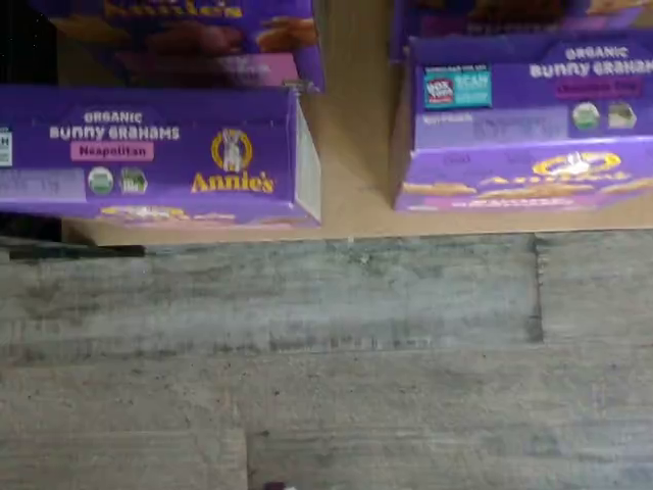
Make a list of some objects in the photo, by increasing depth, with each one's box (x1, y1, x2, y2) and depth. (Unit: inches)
1. purple cracker box: [394, 30, 653, 211], 9.0 in
2. purple cracker box: [0, 86, 320, 229], 9.2 in
3. purple cracker box: [31, 0, 325, 91], 13.4 in
4. brown cardboard sheet: [60, 0, 653, 245], 17.1 in

